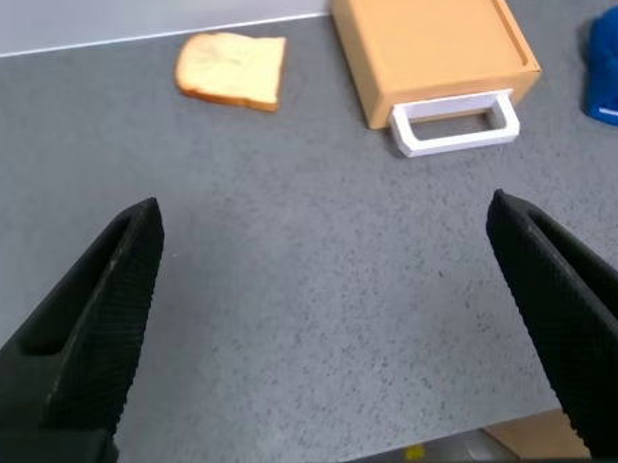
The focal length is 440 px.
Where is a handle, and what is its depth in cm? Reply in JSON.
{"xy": [493, 101], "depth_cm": 53.1}
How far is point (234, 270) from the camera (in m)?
0.48
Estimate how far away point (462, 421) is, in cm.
43.1
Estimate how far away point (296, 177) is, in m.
0.53
